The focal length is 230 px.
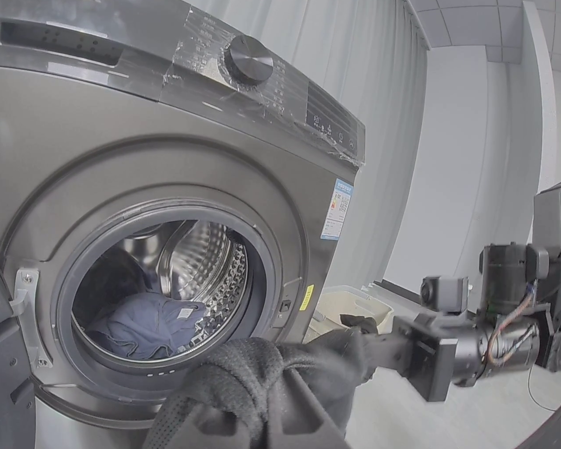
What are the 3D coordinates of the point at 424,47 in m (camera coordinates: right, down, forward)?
(1.782, -2.080, 2.089)

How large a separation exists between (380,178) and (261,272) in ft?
5.454

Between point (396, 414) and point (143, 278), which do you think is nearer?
point (143, 278)

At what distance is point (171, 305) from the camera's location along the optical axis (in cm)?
51.5

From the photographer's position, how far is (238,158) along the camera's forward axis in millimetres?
270

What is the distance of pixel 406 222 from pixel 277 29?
2189mm

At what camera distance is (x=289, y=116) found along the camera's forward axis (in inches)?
11.27

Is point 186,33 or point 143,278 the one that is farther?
point 143,278

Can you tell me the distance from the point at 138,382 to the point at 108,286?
285mm

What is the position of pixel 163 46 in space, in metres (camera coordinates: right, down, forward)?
(-0.105, -0.170, 0.164)

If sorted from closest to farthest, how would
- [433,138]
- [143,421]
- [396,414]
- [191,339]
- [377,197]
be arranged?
[143,421] → [191,339] → [396,414] → [377,197] → [433,138]

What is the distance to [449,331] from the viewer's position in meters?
0.152

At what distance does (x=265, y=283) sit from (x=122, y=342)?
31.9 cm

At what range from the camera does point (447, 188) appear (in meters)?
2.078

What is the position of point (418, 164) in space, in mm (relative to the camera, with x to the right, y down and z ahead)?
(1506, -643, 2265)

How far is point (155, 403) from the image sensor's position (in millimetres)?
272

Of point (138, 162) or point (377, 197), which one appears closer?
point (138, 162)

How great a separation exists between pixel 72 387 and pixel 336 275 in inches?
65.97

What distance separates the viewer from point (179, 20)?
170 millimetres

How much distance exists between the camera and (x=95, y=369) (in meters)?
0.216

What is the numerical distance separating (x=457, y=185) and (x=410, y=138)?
0.684 m

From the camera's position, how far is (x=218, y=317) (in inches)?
18.47

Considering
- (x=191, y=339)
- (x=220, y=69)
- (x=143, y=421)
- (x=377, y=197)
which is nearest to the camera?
(x=220, y=69)
